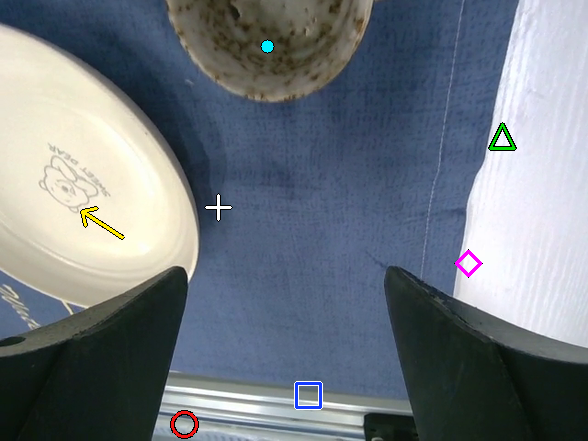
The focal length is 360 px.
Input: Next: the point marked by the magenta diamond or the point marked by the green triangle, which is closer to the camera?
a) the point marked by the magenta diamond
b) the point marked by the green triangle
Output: b
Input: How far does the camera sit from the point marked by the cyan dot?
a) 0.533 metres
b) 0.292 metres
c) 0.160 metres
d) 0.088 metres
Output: c
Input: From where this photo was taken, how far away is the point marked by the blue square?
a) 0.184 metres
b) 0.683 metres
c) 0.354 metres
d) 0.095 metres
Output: c
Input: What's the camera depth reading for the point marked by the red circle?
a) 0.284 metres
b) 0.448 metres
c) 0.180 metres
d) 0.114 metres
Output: b
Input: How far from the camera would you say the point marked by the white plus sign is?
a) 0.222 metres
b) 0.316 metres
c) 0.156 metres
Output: a
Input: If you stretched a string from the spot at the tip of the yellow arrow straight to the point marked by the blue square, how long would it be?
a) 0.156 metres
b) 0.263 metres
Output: b
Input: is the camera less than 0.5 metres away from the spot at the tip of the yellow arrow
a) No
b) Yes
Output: b
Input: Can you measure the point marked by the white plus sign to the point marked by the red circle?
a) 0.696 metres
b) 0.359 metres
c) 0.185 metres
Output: b
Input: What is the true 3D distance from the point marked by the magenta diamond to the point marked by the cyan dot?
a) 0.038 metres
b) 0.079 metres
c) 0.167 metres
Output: c
